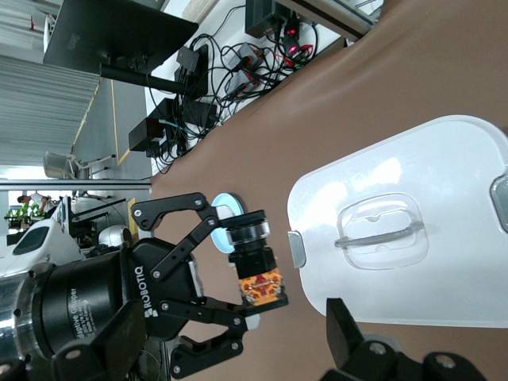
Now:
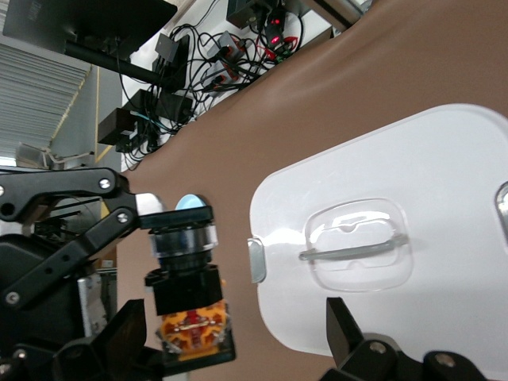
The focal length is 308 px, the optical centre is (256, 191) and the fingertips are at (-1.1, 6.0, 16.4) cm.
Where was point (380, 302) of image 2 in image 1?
[403, 276]
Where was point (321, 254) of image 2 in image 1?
[353, 241]
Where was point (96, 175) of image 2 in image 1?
[193, 197]
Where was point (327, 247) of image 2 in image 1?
[357, 235]
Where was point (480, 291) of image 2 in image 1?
[483, 263]
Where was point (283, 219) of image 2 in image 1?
[318, 214]
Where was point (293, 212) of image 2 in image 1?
[325, 207]
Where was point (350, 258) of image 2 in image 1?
[377, 243]
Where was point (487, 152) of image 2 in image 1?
[482, 154]
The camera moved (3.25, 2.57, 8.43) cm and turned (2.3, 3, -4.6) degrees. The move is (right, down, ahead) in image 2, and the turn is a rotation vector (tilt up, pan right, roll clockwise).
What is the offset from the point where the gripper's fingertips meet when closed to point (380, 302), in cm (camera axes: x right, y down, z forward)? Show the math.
Same point in image 1: (403, 276)
Lens distortion: small
Without the rotation = (403, 276) rotated by (-2.3, -3, 4.6) degrees = (378, 298)
Parallax in y = 298 - 302 = -4 px, too small to triangulate
Depth by eye ≈ 31.6 cm
Right of the camera ≈ 12.9 cm
Down from the camera ≈ 11.4 cm
Offset = (right, down, depth) - fingertips = (12.9, 11.4, 31.6) - (-1.1, 6.0, 16.4) = (14.0, 5.4, 15.2) cm
Is that point where the fingertips would close? no
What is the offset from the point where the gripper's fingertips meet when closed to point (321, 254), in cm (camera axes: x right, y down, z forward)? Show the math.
Same point in image 1: (353, 241)
Lens distortion: small
Without the rotation = (353, 241) rotated by (-2.3, -3, 4.6) degrees = (331, 260)
Parallax in x = 331 - 321 = 10 px
Pixels from centre = 331 - 256 = 75 px
Depth = (focal length · move right - pixels from centre · move ahead) / parallax = (308 · 3.25 - 75 · 8.43) / 10 = (1001 - 632.25) / 10 = 368.75 / 10 = 36.9 cm
Right of the camera = (x - centre x) · depth / focal length = (321 - 256) · 36.9 / 308 = 7.8 cm
Down from the camera = (y - centre y) · depth / focal length = (254 - 191) · 36.9 / 308 = 7.5 cm
Offset = (right, down, depth) - fingertips = (7.8, 7.5, 36.9) - (-1.1, 6.0, 16.4) = (8.9, 1.5, 20.5) cm
Is that point where the fingertips would close? no
